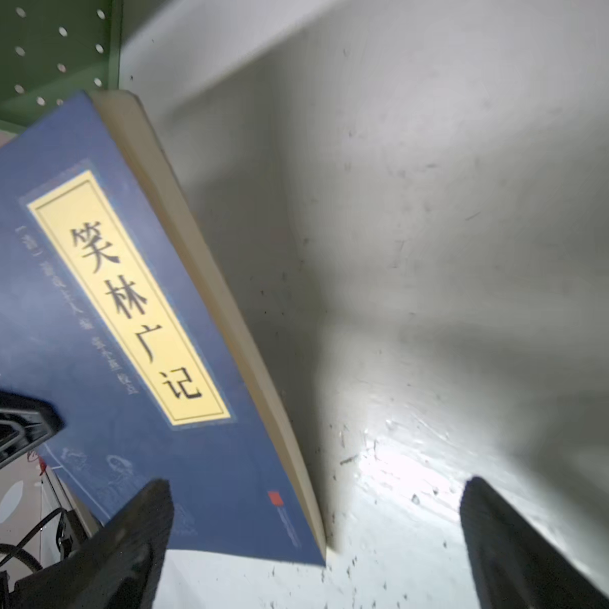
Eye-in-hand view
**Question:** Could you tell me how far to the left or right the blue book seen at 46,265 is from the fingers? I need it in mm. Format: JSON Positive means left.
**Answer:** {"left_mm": 95}

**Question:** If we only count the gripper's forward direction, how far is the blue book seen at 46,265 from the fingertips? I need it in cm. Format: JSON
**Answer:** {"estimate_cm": 4.9}

